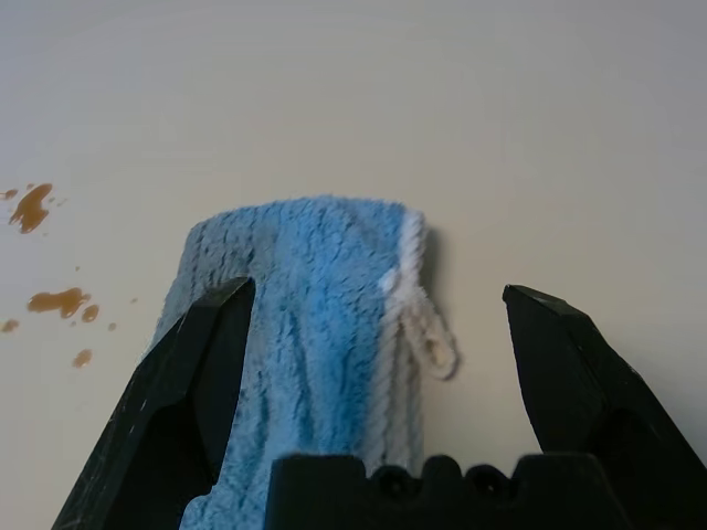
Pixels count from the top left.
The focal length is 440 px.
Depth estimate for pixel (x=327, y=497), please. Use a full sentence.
From where the picture was taken, pixel (x=327, y=497) is about 5.8cm away.

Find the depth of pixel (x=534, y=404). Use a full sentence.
Pixel (x=534, y=404) lies at roughly 10.4cm from the camera.

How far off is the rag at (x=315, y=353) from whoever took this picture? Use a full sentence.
Along the camera's viewing axis, the rag at (x=315, y=353) is 17.1cm out.

